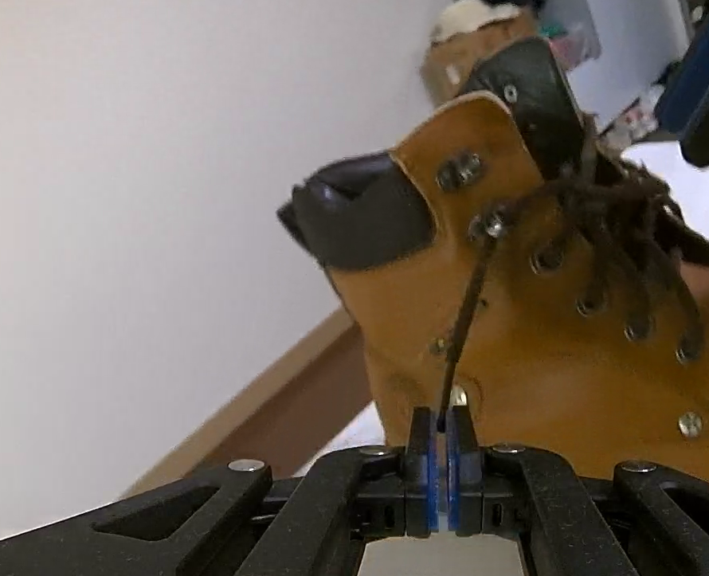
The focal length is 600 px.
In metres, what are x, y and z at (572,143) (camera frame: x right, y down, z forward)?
(0.094, -0.064, 0.245)

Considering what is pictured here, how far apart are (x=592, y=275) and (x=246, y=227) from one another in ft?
5.127

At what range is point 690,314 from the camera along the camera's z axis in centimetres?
19.3

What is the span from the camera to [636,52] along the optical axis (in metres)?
2.528

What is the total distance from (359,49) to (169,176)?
803 mm

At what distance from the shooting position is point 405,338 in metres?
0.234

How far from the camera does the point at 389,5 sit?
77.63 inches

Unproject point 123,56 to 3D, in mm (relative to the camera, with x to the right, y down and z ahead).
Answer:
(-619, -591, 1402)

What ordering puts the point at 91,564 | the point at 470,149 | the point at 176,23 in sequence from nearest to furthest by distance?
the point at 91,564 < the point at 470,149 < the point at 176,23

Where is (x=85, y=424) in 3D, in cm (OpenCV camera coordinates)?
(-70.4, 34.8, 141.9)

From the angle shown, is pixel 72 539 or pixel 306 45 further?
pixel 306 45

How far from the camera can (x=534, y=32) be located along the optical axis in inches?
81.15

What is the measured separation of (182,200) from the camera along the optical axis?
1.561 m

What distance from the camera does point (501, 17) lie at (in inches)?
76.18

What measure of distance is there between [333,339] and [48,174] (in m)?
0.995

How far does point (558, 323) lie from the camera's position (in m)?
0.204

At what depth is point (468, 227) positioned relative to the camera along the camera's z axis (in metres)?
0.196

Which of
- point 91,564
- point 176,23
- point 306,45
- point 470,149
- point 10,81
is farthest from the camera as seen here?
point 306,45

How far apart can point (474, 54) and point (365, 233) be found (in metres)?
1.891

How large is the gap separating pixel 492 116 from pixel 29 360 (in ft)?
4.707

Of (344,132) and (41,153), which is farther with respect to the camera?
(344,132)

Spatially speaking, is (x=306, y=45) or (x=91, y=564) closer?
(x=91, y=564)

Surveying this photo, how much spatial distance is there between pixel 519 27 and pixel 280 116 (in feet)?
3.106
